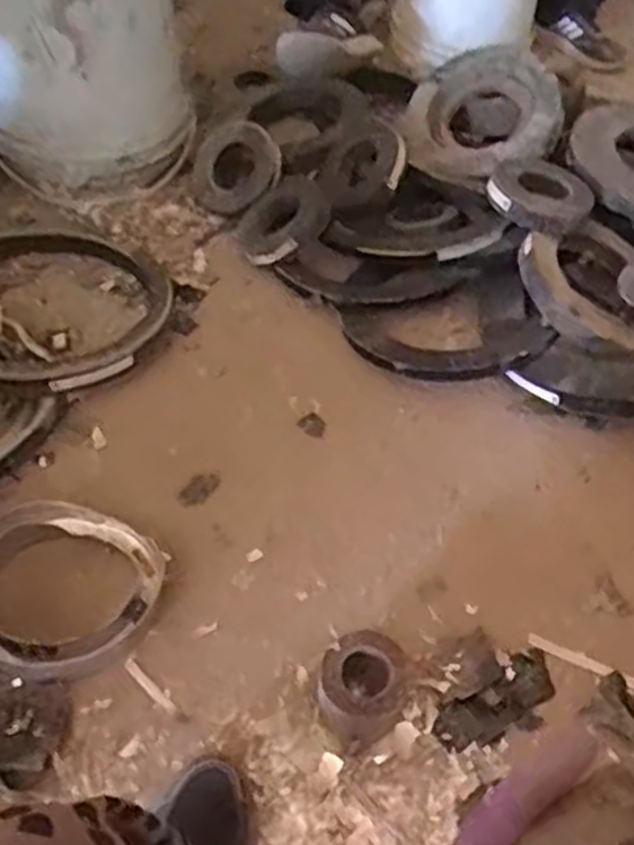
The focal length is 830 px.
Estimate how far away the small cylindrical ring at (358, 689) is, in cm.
81.1
